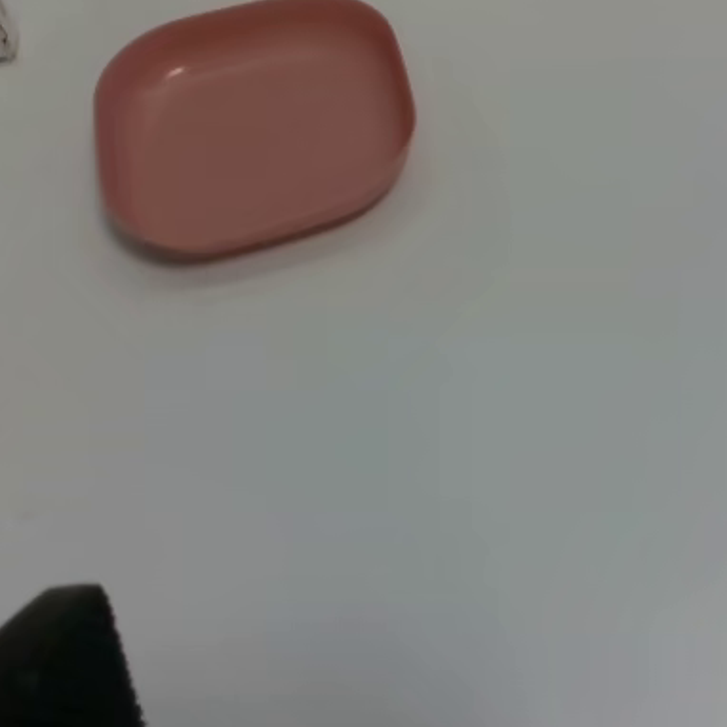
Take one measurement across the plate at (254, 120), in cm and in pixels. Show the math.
Real span ~ 12.5 cm
Opposite edges: (98, 164), (410, 86)
Span in the image = sqrt((410 - 98)**2 + (164 - 86)**2) = 322 px
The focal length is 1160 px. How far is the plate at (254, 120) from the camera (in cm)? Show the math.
Distance = focal length * real span / span in the image = 1160 * 12.5 / 322 = 45.0 cm
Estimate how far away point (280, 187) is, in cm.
45.0
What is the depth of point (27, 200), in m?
0.459
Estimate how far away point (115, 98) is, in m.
0.478
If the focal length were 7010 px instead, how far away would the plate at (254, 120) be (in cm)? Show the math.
Distance = focal length * real span / span in the image = 7010 * 12.5 / 322 = 272.1 cm
